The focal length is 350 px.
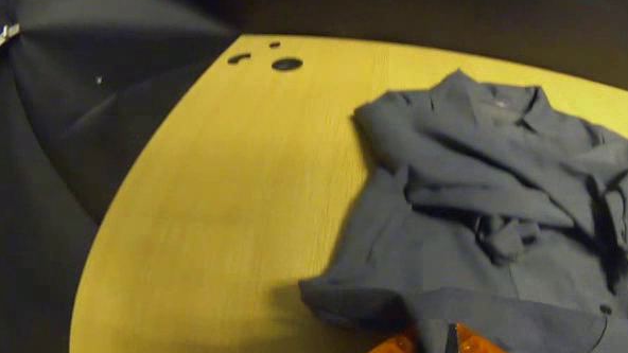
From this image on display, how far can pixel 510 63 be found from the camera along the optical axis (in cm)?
58.1

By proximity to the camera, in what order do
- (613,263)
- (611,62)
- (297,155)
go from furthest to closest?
(611,62), (297,155), (613,263)

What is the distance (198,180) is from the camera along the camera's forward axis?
370 mm

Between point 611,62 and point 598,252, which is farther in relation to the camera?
point 611,62

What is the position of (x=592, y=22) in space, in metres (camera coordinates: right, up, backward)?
(0.490, 0.354, -0.420)

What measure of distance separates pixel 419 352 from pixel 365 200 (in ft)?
0.683

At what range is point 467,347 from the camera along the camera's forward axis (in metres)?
0.105

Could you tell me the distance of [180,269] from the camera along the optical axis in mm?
290

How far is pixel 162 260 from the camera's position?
29.7cm

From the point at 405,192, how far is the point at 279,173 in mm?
143

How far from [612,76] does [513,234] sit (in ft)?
2.138

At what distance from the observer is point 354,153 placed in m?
0.394

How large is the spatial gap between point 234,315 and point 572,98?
2.227 feet

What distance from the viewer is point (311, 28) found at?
0.606 meters

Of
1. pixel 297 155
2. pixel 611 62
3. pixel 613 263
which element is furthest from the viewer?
pixel 611 62

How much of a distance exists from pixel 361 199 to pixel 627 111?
0.643m

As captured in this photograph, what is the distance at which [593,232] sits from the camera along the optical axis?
232 millimetres

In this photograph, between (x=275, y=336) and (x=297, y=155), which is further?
(x=297, y=155)

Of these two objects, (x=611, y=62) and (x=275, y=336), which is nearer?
(x=275, y=336)

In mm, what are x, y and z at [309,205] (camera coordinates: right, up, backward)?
(-5, -32, -341)

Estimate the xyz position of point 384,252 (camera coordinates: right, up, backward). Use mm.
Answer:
(55, -71, -266)

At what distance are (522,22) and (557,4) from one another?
8.1 cm

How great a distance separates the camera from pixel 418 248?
26.5 cm
